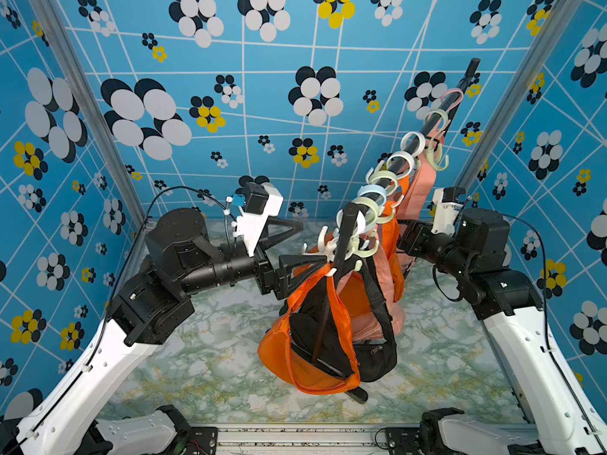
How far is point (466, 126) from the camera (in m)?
0.969
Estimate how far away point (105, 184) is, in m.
1.024
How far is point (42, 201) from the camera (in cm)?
75.2
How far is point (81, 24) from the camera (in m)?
0.767
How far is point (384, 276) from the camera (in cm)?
65.0
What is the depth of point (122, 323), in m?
0.392
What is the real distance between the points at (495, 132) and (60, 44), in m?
1.213
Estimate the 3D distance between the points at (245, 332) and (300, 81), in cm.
74.0
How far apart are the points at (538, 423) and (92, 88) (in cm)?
118.8
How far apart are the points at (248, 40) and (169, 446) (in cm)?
95.7
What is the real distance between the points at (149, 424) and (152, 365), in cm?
30.8
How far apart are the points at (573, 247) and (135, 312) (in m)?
0.934
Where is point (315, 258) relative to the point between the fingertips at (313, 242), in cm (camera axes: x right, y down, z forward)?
-0.3, 2.3, -4.9
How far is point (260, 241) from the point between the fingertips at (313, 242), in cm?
8.7
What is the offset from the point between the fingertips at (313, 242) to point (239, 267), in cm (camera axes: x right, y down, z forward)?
-10.8, 3.5, -4.9
